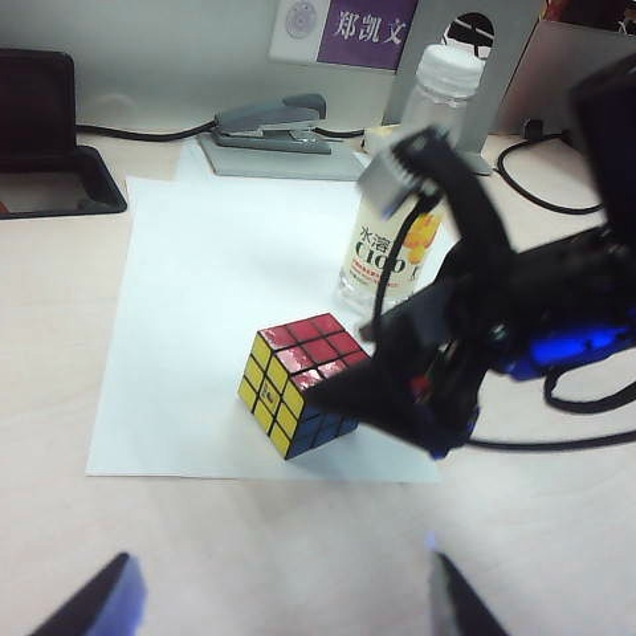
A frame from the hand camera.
Is the left half of the image free of the bottle seen at (x=448, y=72)?
A: yes B: no
Answer: A: yes
To drag a cursor across this photo from the bottle seen at (x=448, y=72) to the cube seen at (x=297, y=354), which way would you move the mouse, right or left?
A: right B: left
Answer: B: left
Treated as a south-up map, would the bottle seen at (x=448, y=72) lie to the south of the cube seen at (x=297, y=354)?
A: no B: yes
Answer: B: yes
